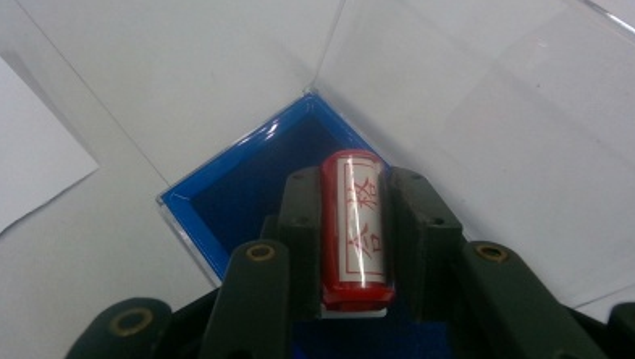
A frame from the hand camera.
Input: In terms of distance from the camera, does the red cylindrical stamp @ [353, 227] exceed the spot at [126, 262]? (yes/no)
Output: No
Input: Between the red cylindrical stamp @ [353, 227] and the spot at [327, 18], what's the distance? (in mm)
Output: 162 millimetres
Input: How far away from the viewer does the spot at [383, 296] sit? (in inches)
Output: 3.2 inches
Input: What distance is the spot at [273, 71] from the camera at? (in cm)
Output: 19.1 centimetres
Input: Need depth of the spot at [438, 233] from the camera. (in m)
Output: 0.072 metres
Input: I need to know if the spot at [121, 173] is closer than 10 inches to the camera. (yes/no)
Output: Yes
